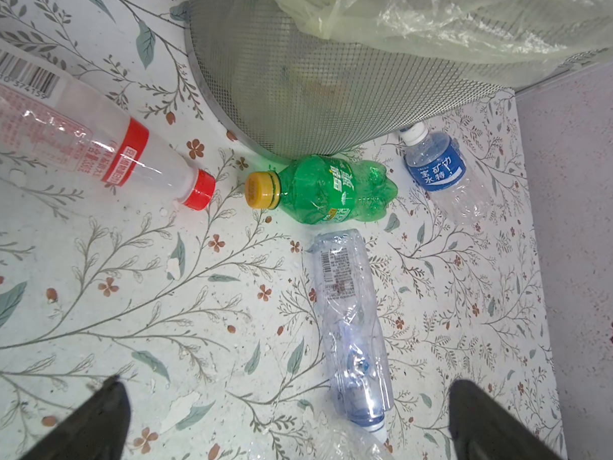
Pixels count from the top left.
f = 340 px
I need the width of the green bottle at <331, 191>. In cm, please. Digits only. 5.7
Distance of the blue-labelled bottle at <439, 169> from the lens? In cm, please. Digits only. 43.3
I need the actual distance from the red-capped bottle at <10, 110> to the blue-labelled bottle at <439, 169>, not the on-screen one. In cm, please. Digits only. 41.9
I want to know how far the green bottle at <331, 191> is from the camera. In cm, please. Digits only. 30.1
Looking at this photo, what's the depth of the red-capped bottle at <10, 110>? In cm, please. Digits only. 17.8
